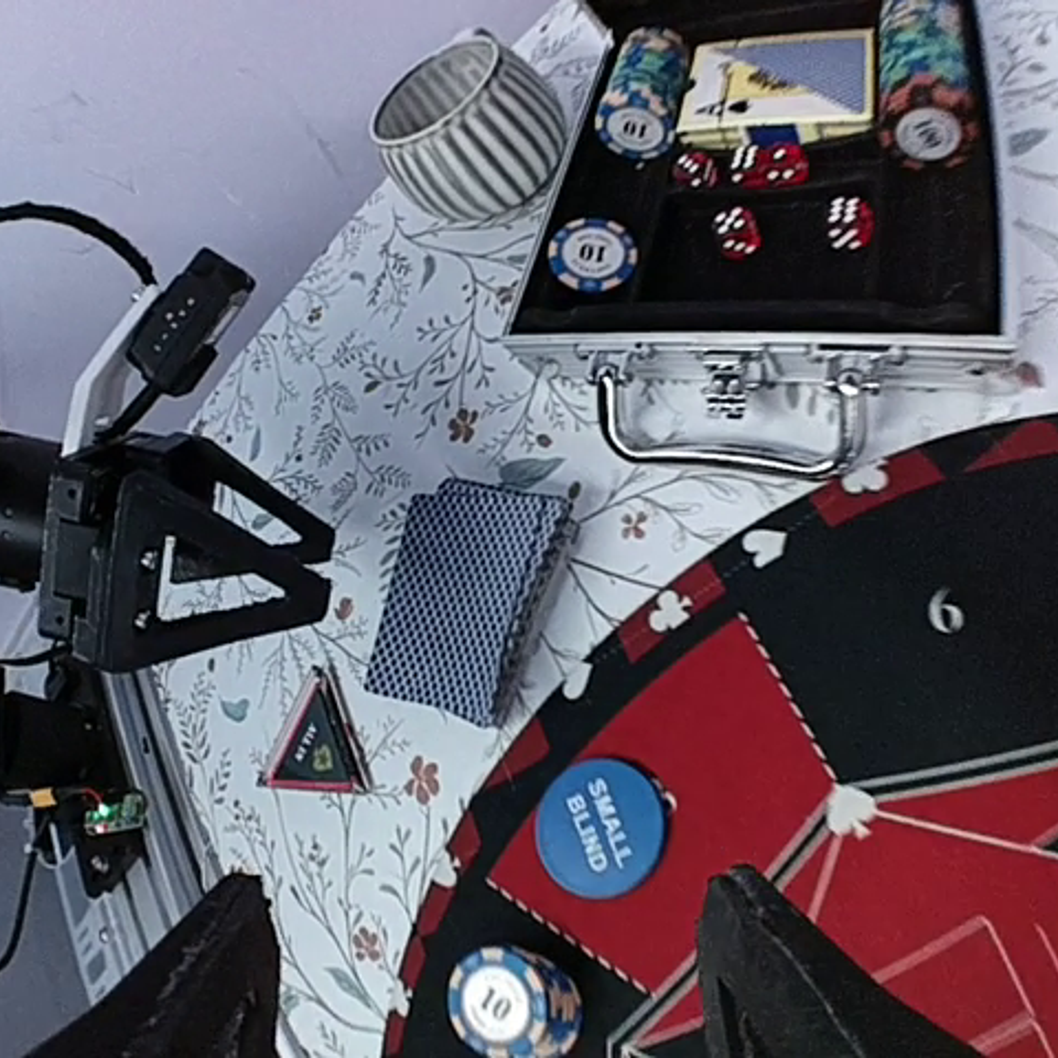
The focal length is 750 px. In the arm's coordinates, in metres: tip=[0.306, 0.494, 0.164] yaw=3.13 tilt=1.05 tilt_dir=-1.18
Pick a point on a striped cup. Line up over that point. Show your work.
Striped cup: at (470, 131)
Going straight down, the gripper lands at: (769, 875)
Gap right in the picture ≈ -0.056 m
Gap up in the picture ≈ 0.328 m
Picture right, in the arm's axes = (cos(yaw), sin(yaw)) = (cos(3.13), sin(3.13)) = (-1.000, 0.012)
Picture up, in the arm's axes = (-sin(yaw), cos(yaw)) = (-0.012, -1.000)
Move = gap right · picture right + gap up · picture up = -0.056 · (-1.000, 0.012) + 0.328 · (-0.012, -1.000) = (0.052, -0.329) m
Target = tip + move = (0.306, 0.494) + (0.052, -0.329) = (0.358, 0.165) m
Length of the move = √(0.052² + (-0.329)²) = 0.333 m
Lined up to begin with (within 0.02 m)? 0.333 ≥ 0.02, so no
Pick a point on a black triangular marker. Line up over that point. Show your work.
Black triangular marker: at (314, 754)
Going straight down, the gripper lands at: (769, 875)
Gap right in the picture ≈ -0.196 m
Gap up in the picture ≈ 0.064 m
Picture right, in the arm's axes = (cos(yaw), sin(yaw)) = (cos(3.13), sin(3.13)) = (-1.000, 0.012)
Picture up, in the arm's axes = (-sin(yaw), cos(yaw)) = (-0.012, -1.000)
Move = gap right · picture right + gap up · picture up = -0.196 · (-1.000, 0.012) + 0.064 · (-0.012, -1.000) = (0.195, -0.066) m
Target = tip + move = (0.306, 0.494) + (0.195, -0.066) = (0.501, 0.428) m
Length of the move = √(0.195² + (-0.066)²) = 0.206 m
Lined up to begin with (within 0.02 m)? 0.206 ≥ 0.02, so no
